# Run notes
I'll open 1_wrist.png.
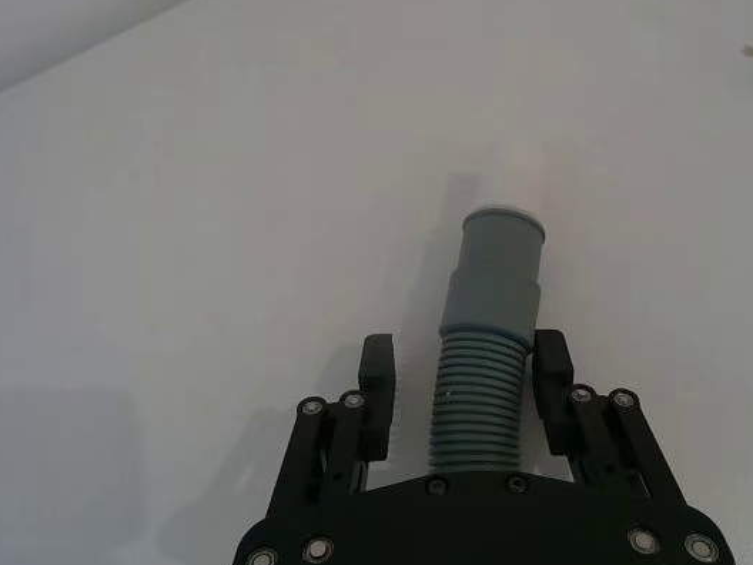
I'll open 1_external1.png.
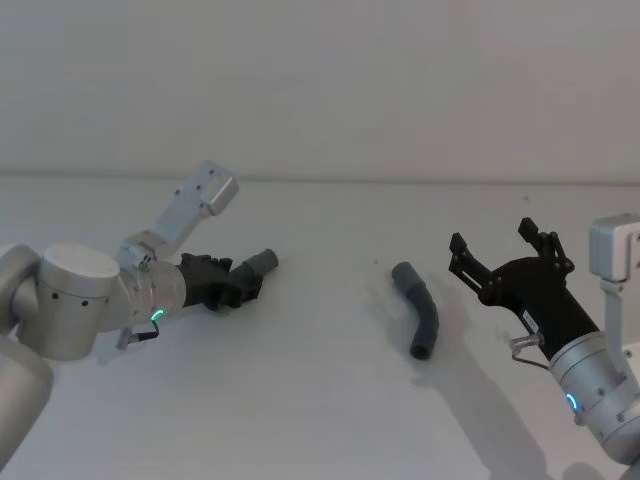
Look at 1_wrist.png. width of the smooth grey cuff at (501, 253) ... 2.5 cm
